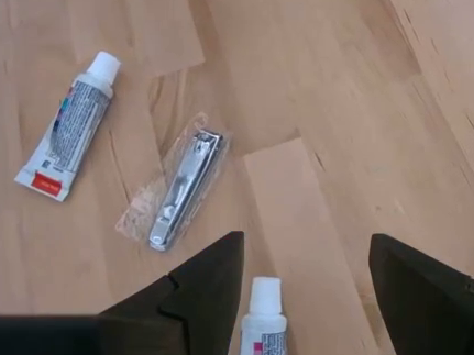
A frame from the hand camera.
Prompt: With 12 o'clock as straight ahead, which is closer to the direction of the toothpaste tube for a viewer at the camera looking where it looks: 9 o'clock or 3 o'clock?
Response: 9 o'clock

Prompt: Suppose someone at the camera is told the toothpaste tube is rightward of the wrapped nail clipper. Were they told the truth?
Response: no

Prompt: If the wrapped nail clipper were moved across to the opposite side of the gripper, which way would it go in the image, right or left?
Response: right

